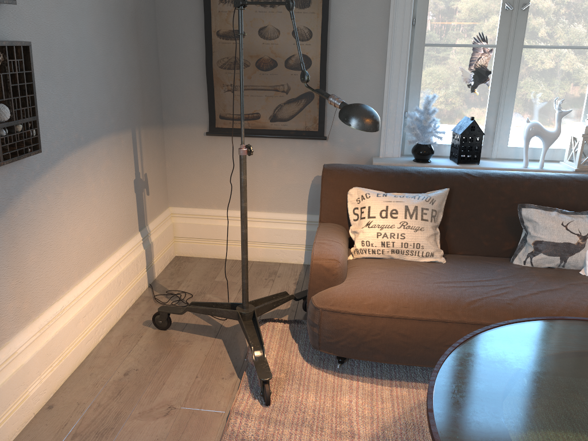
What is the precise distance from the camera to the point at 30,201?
80.3 inches

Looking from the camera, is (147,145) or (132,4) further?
(147,145)

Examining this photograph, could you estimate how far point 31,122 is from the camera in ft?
6.32

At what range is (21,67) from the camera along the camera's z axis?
6.04 ft

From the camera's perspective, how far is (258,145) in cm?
336

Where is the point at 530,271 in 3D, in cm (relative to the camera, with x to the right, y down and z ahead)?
(114, 26, 245)

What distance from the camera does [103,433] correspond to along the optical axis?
1.99 metres

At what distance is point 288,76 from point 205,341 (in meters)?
1.66

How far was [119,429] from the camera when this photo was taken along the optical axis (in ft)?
6.60

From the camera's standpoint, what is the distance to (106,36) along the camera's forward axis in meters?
2.57

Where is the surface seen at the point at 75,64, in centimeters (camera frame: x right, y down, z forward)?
(-99, -69, 231)

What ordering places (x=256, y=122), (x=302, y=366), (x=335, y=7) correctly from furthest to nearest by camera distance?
(x=256, y=122), (x=335, y=7), (x=302, y=366)

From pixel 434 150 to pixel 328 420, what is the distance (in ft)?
6.24

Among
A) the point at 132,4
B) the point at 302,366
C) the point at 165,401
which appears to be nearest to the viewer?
the point at 165,401

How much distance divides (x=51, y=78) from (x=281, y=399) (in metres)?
1.66

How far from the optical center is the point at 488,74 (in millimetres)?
3084

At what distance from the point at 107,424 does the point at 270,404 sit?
659 mm

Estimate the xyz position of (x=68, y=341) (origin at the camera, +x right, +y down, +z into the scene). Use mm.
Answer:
(-1019, 562, 2296)

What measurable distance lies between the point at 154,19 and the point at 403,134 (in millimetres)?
1716

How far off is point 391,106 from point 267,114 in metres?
0.78

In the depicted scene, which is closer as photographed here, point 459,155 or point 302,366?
point 302,366

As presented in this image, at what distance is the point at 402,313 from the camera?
7.11ft
